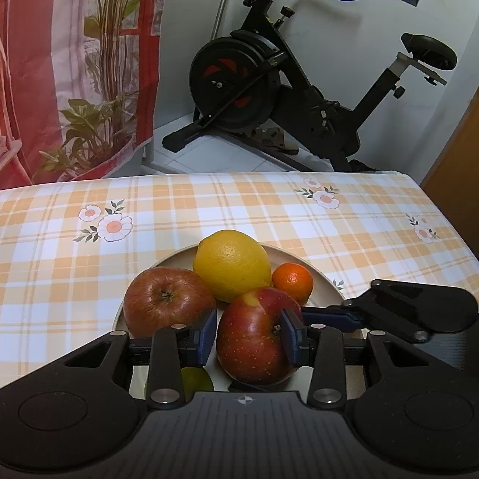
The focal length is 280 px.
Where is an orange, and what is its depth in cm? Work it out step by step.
Position in the image: (292, 278)
Opposite edges: (276, 267), (311, 292)
Apparent span = √((311 - 276)² + (292 - 267)²) = 43 px
Real span ≈ 3.5 cm
Depth = focal length · real span / apparent span = 280 · 3.5 / 43 = 22.8 cm
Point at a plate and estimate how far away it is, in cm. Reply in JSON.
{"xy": [324, 295], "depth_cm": 23.8}
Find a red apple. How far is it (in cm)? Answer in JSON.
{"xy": [251, 353], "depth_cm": 13.8}
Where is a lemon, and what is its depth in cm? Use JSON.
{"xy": [232, 263], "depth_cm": 20.0}
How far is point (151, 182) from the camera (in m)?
0.320
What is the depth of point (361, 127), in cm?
115.6
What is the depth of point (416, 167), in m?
1.109
